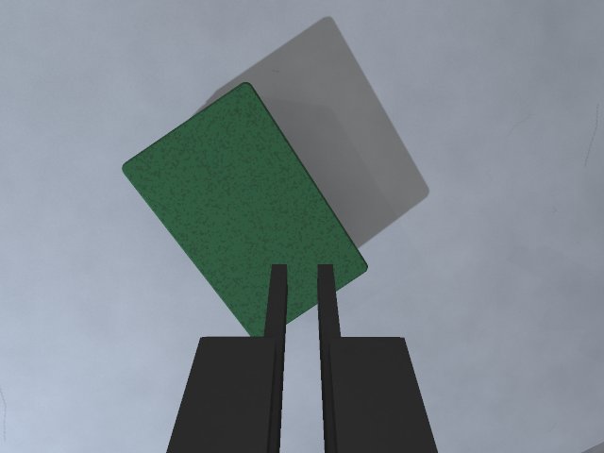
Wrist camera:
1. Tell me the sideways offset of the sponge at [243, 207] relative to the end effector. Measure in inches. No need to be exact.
1in left
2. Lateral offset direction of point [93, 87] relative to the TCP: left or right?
left
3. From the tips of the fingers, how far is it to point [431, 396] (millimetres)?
187mm
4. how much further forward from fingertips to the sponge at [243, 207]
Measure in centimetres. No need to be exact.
7cm
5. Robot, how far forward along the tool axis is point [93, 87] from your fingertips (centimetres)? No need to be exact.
11cm
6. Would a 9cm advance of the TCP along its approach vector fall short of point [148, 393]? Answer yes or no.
no
